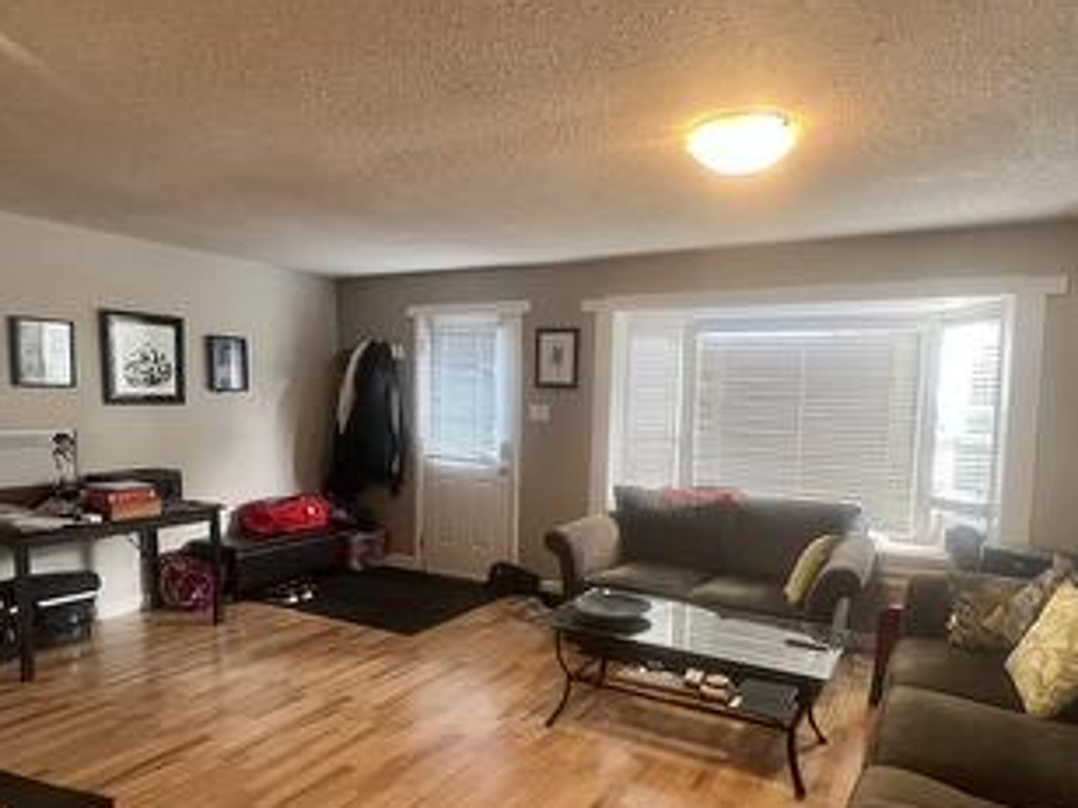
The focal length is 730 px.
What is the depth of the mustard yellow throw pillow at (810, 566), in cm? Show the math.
Edge pixels: (831, 534), (789, 605)
Real size ≈ 38.1 cm
Apparent size = √((831 - 789)² + (605 - 534)²) = 82 px
Depth = focal length × real size / apparent size = 730 × 38.1 / 82 = 339.2 cm
